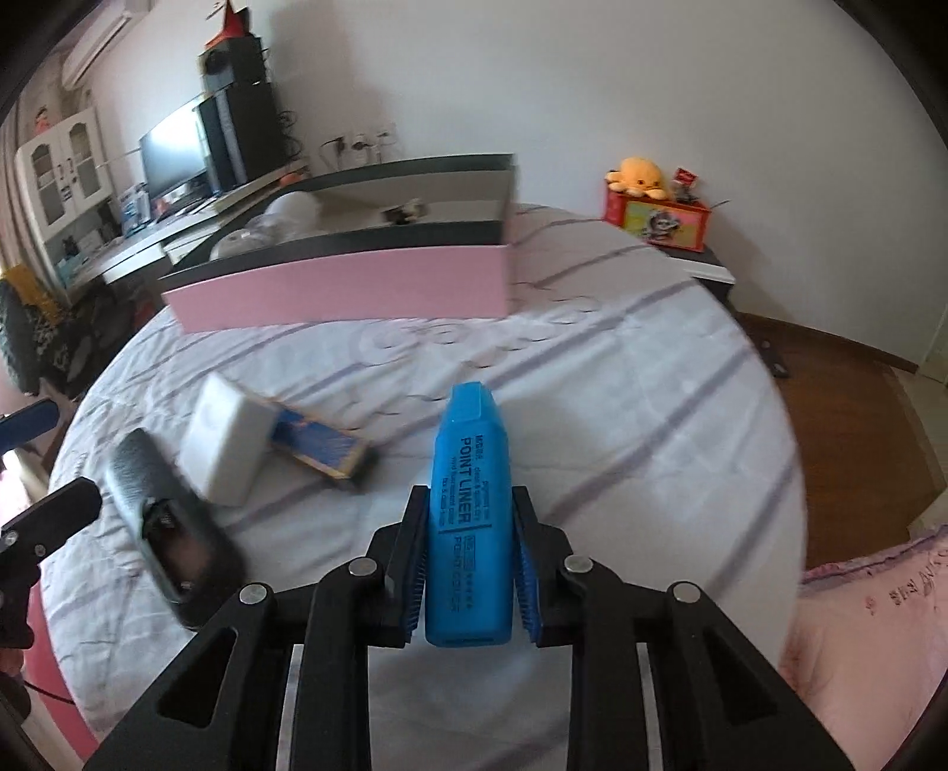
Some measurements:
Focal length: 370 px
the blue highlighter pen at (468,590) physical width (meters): 0.023
